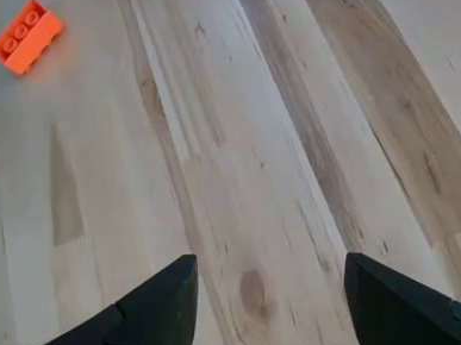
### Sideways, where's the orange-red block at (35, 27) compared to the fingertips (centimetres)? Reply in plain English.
It's 19.6 centimetres left.

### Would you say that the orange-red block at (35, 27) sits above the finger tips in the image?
Yes.

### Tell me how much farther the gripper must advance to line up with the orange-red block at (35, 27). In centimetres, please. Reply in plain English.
28.3 centimetres forward.

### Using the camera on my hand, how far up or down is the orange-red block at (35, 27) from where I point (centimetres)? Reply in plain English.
You need 8.3 centimetres up.

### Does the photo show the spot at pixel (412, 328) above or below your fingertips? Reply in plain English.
The spot at pixel (412, 328) appears below the fingertips in the photo.

